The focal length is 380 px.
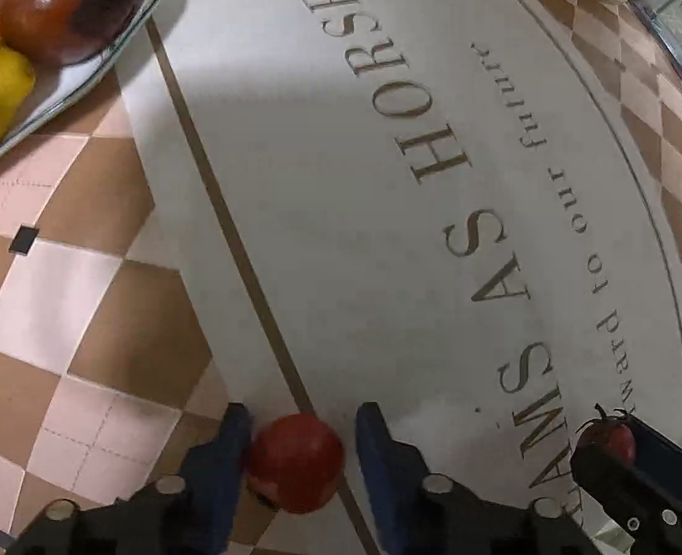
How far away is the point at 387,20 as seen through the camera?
0.521 feet

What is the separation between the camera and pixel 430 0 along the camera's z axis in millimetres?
167

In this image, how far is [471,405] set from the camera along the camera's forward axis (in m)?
0.136

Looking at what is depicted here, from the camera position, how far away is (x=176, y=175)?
0.131m

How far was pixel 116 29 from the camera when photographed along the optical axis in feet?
0.367

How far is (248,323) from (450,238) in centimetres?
8.3

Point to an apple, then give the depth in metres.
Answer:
(295, 461), 0.101 metres

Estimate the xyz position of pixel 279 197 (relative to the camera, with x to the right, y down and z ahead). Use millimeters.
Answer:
(-22, -30, 136)

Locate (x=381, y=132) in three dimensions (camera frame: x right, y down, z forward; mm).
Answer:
(18, -59, 147)

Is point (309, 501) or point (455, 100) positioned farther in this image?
point (455, 100)

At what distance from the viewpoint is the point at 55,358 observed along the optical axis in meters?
0.112

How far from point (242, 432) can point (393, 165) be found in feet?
0.367

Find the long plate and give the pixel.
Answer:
(75, 86)

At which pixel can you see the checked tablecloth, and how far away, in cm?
(50, 289), 11.6 cm

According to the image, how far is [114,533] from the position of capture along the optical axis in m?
0.055

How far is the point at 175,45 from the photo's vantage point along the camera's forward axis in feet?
0.457

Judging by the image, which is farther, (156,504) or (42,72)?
(42,72)

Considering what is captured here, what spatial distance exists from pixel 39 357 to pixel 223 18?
17.3cm

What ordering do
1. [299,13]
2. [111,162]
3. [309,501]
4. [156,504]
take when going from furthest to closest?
1. [299,13]
2. [111,162]
3. [309,501]
4. [156,504]

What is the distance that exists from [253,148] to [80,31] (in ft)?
0.291
